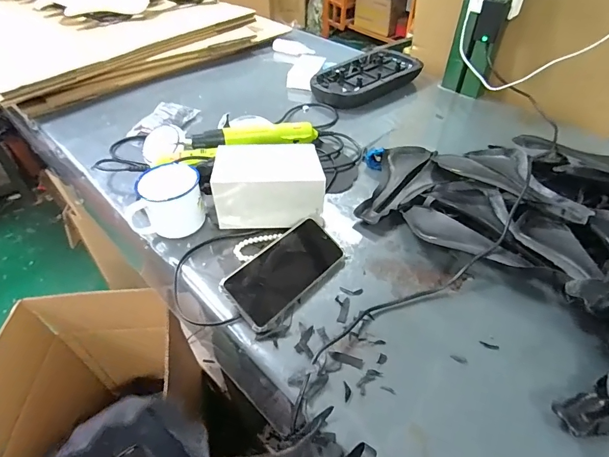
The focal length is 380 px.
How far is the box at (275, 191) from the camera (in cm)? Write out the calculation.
Opposite edges: (210, 185), (326, 185)
Real size ≈ 17.5 cm
Apparent size = 326 - 210 = 116 px
Depth = focal length · real size / apparent size = 380 · 17.5 / 116 = 57.3 cm
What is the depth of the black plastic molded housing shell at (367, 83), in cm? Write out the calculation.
Opposite edges: (315, 99), (417, 58)
Real size ≈ 26.4 cm
Apparent size = √((417 - 315)² + (99 - 58)²) = 110 px
Depth = focal length · real size / apparent size = 380 · 26.4 / 110 = 91.2 cm
